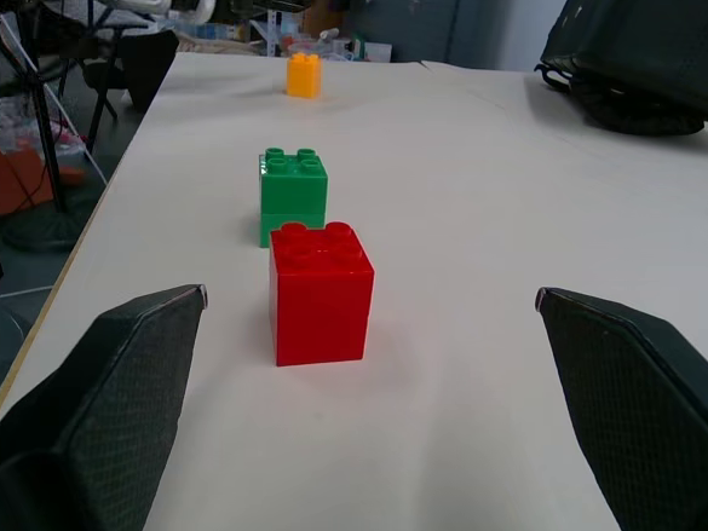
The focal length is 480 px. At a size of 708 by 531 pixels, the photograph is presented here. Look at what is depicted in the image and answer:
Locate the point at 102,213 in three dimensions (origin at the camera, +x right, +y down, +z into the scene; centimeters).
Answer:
(-13.4, -2.8, 25.1)

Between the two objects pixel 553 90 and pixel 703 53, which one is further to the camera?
pixel 553 90

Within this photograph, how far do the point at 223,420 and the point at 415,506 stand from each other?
6.2 cm

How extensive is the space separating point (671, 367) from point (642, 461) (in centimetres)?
1.5

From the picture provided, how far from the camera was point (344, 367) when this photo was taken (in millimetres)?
171

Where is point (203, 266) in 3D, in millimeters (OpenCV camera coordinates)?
(-70, 1, 220)

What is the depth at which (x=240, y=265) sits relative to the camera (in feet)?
0.735

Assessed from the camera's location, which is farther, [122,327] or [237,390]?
[237,390]

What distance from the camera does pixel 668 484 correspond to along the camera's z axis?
63 millimetres

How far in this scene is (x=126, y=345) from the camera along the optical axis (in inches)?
2.63

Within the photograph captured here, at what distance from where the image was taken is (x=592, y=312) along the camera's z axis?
8.2cm

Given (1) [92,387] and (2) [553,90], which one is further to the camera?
(2) [553,90]

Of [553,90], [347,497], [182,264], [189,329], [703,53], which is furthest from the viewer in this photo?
[553,90]

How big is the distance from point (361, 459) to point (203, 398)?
0.177 feet

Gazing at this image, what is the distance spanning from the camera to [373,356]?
0.582ft

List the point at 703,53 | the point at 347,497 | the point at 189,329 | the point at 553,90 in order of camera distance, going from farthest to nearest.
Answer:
the point at 553,90, the point at 703,53, the point at 347,497, the point at 189,329

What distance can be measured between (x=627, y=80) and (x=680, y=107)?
0.069 metres

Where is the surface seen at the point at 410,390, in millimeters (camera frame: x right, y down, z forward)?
(20, 43, 165)

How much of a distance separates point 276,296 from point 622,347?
10.3 cm

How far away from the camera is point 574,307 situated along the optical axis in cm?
8.9

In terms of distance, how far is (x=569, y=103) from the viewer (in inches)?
25.13

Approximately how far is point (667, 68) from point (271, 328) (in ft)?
1.703

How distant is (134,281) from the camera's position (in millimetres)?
203
